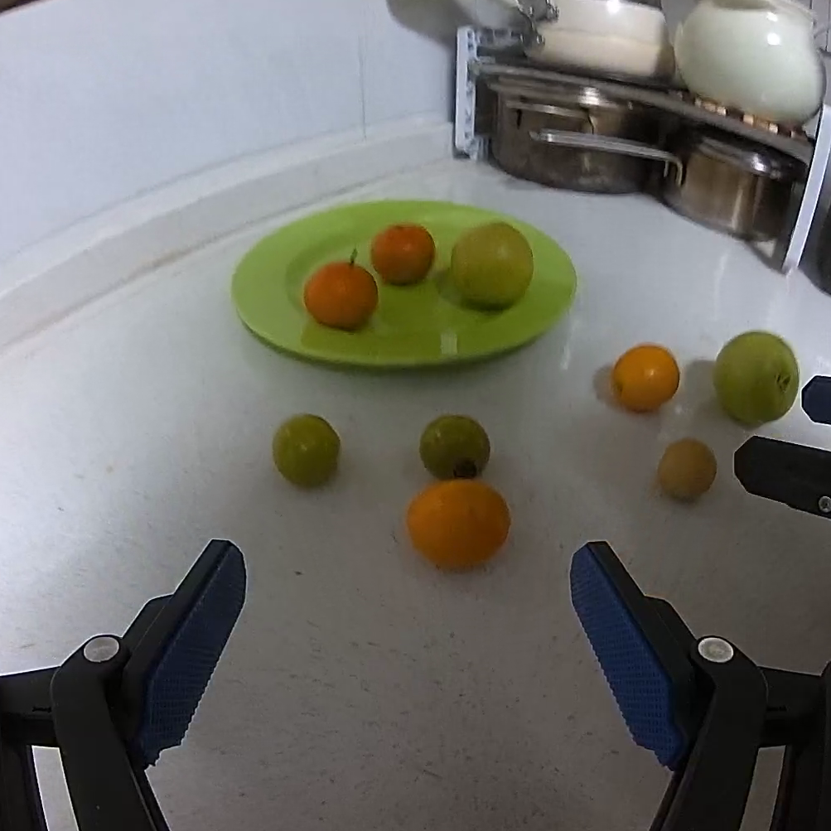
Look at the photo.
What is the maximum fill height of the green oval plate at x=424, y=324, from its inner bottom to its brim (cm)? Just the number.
1.5

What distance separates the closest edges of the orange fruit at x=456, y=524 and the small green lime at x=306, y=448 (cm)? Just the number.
4.3

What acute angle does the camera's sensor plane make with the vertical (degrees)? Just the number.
44

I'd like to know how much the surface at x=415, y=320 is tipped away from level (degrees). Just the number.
6

